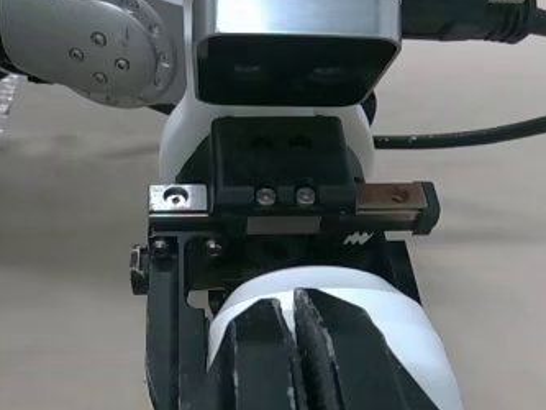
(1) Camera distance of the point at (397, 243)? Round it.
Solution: Looks like 7 inches.
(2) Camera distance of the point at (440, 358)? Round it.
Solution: Looks like 4 inches.
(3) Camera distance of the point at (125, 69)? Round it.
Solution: Looks like 9 inches.
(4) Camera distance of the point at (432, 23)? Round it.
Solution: Looks like 6 inches.
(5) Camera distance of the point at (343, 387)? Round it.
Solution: Looks like 3 inches.
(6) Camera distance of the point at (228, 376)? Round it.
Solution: Looks like 3 inches.
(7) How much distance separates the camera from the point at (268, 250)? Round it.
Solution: Maybe 7 inches.
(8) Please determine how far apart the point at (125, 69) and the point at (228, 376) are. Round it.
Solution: roughly 7 inches
